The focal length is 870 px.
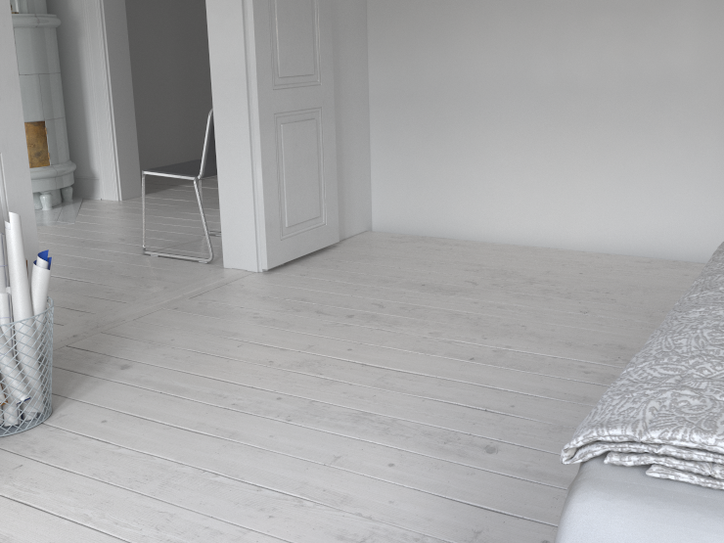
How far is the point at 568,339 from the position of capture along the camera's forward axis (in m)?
3.22

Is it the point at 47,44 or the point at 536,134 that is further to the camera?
the point at 47,44

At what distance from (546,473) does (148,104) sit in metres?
6.25

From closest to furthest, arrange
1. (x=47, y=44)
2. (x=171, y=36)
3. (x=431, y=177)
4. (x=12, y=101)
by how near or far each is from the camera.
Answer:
(x=12, y=101) < (x=431, y=177) < (x=47, y=44) < (x=171, y=36)

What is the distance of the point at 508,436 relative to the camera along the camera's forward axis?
2.47 m

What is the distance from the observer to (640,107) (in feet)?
14.0

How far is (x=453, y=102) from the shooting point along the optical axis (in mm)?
4774

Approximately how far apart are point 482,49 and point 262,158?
4.55 feet

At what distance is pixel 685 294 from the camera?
6.00ft

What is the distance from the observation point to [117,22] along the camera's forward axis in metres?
6.21

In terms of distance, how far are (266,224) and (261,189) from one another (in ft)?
0.58

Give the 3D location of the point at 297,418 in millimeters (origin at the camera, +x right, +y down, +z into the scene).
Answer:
(-193, 441, 2620)

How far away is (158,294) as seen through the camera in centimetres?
397

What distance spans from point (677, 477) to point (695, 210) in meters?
3.42

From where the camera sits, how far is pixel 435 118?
4849mm

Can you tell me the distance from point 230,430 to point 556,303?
167cm

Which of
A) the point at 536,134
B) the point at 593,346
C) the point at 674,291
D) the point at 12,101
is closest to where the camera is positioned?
the point at 12,101

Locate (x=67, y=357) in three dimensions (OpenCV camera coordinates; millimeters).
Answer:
(-1085, 316, 3193)

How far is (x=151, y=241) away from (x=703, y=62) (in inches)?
123

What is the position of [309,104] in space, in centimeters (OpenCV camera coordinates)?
(-27, -85, 441)

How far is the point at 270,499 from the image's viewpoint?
7.09 ft

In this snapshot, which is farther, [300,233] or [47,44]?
[47,44]
